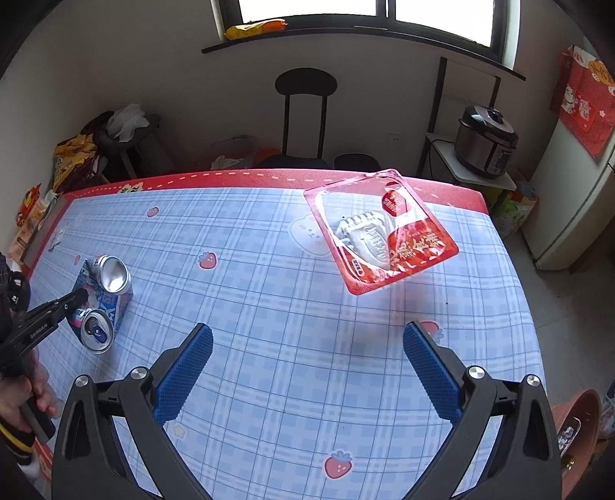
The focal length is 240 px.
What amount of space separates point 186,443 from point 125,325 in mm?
175

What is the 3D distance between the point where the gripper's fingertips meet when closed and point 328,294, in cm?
12.1

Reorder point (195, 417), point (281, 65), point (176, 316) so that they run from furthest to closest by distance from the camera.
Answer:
1. point (281, 65)
2. point (176, 316)
3. point (195, 417)

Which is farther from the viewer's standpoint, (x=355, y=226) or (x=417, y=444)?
(x=355, y=226)

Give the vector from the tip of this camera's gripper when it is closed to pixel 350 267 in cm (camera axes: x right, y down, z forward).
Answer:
(3.8, -2.7, 8.0)

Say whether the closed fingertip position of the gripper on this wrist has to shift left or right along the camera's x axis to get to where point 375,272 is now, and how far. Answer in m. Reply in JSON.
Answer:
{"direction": "right", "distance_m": 0.061}

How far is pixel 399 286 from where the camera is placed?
0.244 meters

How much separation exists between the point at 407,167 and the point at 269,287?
1278 millimetres

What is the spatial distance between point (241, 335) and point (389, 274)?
0.159 meters

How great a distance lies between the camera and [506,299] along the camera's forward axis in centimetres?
20.6

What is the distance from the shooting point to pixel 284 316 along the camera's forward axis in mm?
239

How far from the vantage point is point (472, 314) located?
0.213m

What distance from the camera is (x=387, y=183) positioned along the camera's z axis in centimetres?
27.5

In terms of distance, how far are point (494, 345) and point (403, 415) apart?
0.129 metres

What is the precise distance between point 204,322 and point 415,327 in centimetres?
22.2

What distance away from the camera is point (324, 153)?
1.183m

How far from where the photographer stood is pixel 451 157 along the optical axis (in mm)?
853

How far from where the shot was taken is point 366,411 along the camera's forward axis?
0.585ft

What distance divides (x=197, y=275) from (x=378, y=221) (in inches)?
9.47

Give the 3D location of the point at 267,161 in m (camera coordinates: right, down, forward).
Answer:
(-0.164, -0.396, 0.932)

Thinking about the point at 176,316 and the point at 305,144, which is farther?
the point at 305,144

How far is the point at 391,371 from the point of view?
19.6cm

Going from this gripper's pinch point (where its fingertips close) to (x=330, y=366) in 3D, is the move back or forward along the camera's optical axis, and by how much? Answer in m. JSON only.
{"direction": "forward", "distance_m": 0.077}

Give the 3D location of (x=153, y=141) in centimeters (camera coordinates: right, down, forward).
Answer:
(-81.8, -61.3, 96.3)

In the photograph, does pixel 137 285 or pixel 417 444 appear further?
pixel 137 285

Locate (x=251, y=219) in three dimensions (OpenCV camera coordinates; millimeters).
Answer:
(-76, -50, 317)

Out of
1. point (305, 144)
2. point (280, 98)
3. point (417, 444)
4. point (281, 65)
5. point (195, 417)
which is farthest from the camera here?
point (305, 144)
